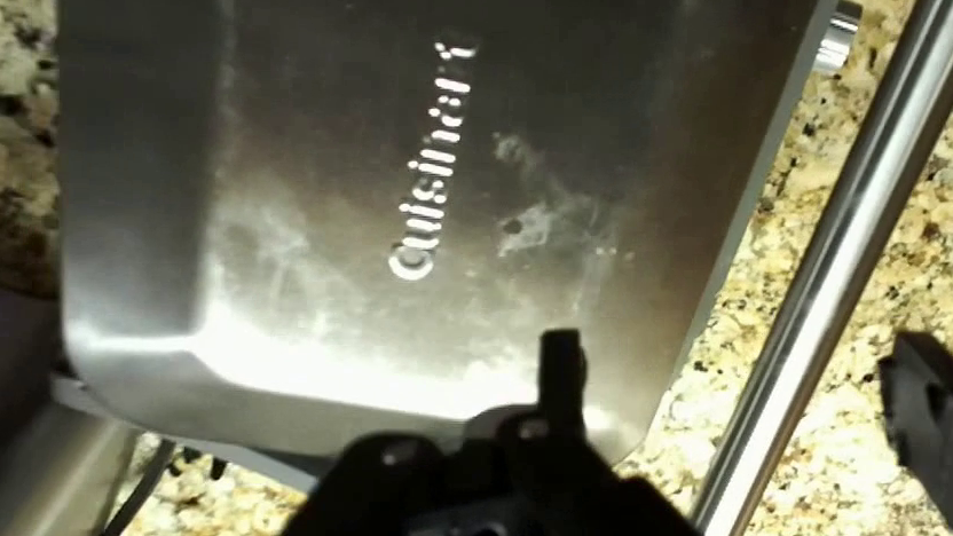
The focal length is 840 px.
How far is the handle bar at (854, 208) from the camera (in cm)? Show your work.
Real span ≈ 2.1 cm
Edge pixels: (830, 197), (893, 227)
Span in the image = √((893 − 830)² + (227 − 197)²) = 70 px
Depth = focal length × real span ÷ span in the image = 840 × 2.1 ÷ 70 = 25.2 cm
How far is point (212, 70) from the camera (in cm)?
23.2
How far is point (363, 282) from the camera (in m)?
0.271
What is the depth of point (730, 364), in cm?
48.8
